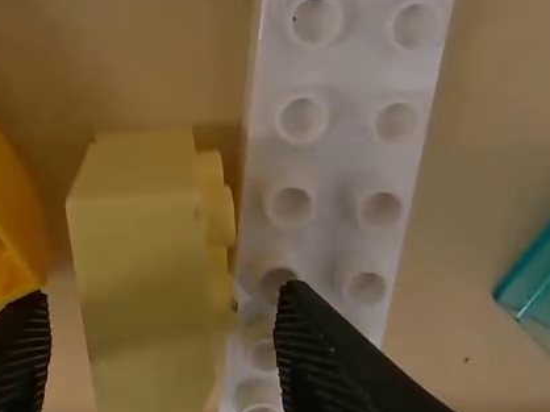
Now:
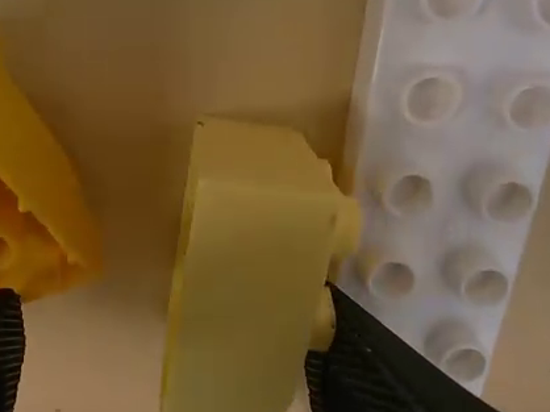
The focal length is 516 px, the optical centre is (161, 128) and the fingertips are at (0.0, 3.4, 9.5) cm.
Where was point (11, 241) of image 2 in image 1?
out of view
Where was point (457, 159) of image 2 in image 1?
[331, 173]
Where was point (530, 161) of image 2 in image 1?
[397, 172]
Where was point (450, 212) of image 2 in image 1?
[329, 221]
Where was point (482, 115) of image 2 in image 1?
[351, 131]
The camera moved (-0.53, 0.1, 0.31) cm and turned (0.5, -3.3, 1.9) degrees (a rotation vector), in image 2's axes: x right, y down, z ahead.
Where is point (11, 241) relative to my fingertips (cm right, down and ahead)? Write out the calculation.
In image 1: out of view, so can't triangulate
Depth by eye ≈ 8.4 cm
Right of the camera = (x - centre x) · depth / focal length = (11 - 161) · 8.4 / 516 = -2.4 cm
Down from the camera = (y - centre y) · depth / focal length = (241 - 128) · 8.4 / 516 = 1.8 cm
From the fingertips = (right, down, depth) - fingertips = (-2.4, 1.8, 8.4) - (0.0, 3.4, 9.5) = (-2.4, -1.6, -1.1) cm
If I closed now, would that point be between the fingertips? no
